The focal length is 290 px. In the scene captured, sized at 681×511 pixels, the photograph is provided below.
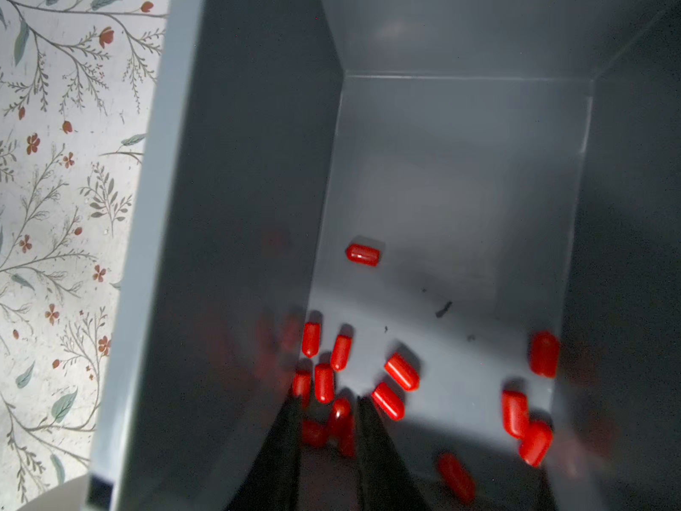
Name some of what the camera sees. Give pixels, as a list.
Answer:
- grey bin (244, 176)

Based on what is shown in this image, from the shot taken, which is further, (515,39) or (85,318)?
(85,318)

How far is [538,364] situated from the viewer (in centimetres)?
14.1

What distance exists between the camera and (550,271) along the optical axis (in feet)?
0.476

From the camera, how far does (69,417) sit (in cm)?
20.8

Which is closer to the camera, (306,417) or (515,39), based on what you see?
(515,39)

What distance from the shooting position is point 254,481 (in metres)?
0.063

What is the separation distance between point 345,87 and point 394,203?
71 mm

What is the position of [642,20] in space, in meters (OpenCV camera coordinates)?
(0.116, -0.084, 0.113)

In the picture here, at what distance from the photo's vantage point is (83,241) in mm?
212

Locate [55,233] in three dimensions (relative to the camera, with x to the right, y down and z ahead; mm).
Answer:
(-226, -17, 218)

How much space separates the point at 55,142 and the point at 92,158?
44mm

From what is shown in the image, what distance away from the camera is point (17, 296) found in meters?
0.224

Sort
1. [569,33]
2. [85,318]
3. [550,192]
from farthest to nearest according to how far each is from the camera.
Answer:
[85,318], [550,192], [569,33]

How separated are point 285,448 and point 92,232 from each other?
0.231 meters

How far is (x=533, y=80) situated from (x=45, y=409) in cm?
38.4

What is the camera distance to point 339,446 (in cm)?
15.6

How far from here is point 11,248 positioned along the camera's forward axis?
0.228 meters
